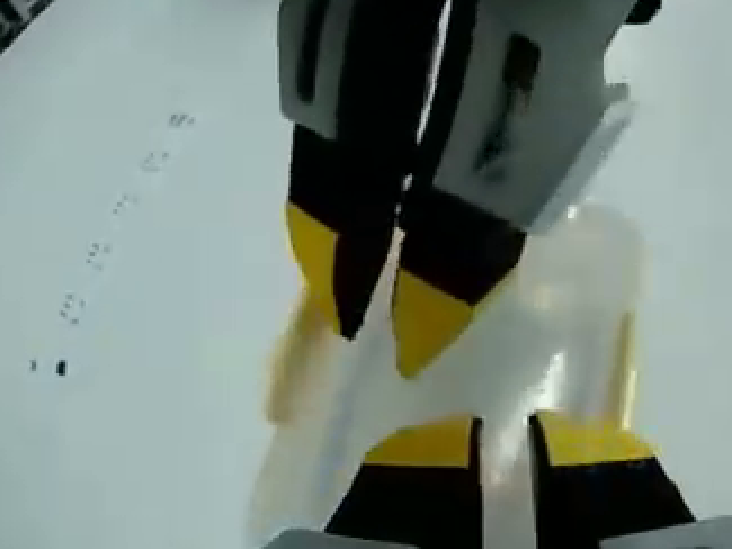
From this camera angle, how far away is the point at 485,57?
0.08 meters

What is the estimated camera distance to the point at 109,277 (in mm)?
292

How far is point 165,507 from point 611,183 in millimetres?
311

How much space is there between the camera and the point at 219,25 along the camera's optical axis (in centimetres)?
41.5

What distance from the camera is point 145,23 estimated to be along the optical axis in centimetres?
46.3

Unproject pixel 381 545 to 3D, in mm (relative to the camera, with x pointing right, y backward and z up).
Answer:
(-1, -63, -40)

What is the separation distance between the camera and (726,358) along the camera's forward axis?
0.19m

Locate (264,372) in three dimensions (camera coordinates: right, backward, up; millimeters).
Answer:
(-54, -241, -51)

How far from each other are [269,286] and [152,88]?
25.3 centimetres

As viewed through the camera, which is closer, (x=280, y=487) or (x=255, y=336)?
(x=280, y=487)

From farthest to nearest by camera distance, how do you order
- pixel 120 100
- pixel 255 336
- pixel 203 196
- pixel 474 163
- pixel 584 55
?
pixel 120 100 > pixel 203 196 > pixel 255 336 > pixel 474 163 > pixel 584 55

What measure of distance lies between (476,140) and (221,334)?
0.21 meters

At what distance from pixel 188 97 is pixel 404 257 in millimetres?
330

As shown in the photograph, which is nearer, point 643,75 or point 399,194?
point 399,194

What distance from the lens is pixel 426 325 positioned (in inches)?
4.63

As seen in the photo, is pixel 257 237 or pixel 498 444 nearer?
pixel 498 444

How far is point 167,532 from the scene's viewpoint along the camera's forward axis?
211 millimetres

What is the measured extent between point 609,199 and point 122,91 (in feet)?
1.41

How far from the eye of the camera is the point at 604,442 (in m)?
0.09

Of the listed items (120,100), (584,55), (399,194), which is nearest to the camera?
(584,55)

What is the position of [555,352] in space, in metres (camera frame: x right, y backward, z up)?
(0.087, -0.213, -0.039)

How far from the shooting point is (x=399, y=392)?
0.728 ft

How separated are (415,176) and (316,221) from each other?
0.118ft
